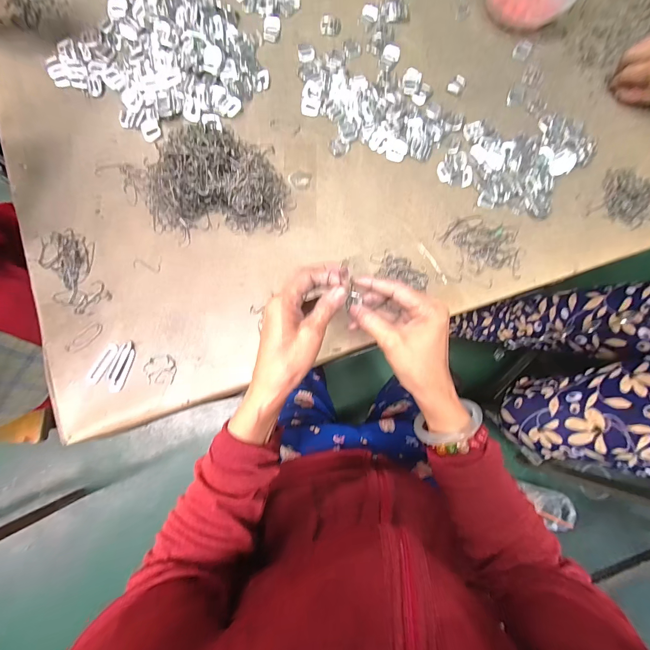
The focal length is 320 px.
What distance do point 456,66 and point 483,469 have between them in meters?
0.586

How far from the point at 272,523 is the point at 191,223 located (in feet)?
1.293

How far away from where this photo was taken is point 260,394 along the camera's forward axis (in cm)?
26.5

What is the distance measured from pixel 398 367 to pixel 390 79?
474mm

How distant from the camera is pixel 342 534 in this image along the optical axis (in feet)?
1.040

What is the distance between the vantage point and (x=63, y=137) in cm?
46.1

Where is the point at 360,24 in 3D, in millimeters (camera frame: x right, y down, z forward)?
(57, -486, 513)

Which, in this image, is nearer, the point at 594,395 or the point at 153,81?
the point at 153,81

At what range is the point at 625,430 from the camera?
491mm

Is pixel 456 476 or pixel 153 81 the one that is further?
pixel 153 81

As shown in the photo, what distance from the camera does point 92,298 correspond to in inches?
16.68

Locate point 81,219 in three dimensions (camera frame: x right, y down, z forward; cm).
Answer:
(-33.7, -14.6, 44.0)

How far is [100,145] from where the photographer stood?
46.4 cm

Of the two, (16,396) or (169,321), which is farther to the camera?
(16,396)

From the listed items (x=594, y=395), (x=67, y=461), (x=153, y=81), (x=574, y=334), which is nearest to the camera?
(x=153, y=81)

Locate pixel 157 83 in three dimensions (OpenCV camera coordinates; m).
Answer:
(-0.250, -0.360, 0.473)

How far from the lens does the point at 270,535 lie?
340mm

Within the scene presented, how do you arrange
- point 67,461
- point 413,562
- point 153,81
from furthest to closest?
point 67,461 → point 153,81 → point 413,562

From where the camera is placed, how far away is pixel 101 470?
113.7 centimetres

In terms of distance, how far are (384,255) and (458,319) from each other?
0.575 m

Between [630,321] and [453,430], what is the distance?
21.89 inches

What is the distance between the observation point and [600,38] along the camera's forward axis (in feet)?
1.708

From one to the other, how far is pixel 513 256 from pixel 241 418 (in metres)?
0.423
